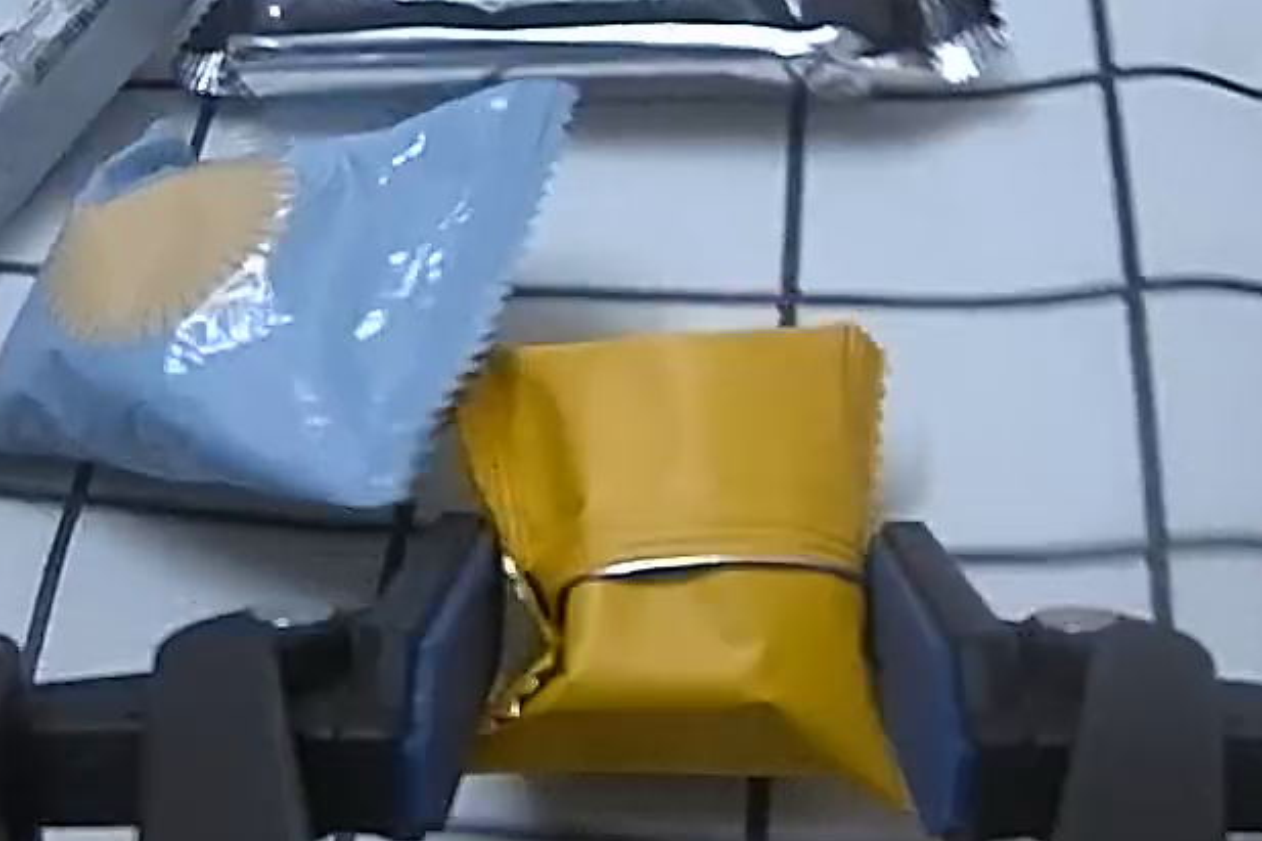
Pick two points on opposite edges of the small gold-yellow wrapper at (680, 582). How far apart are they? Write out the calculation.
True size ≈ 4.2 cm
Edges: (668, 334), (690, 771)
Size in the image = sqrt((690 - 668)^2 + (771 - 334)^2) = 438 px
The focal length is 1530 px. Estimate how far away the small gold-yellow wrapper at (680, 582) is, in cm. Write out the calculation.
Distance from the camera = focal length * true size / size in the image = 1530 * 4.2 / 438 = 14.7 cm
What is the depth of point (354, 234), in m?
0.176
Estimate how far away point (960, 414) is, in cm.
19.3
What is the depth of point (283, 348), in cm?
16.8
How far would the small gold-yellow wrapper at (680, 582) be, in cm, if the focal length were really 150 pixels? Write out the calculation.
Distance from the camera = focal length * true size / size in the image = 150 * 4.2 / 438 = 1.4 cm
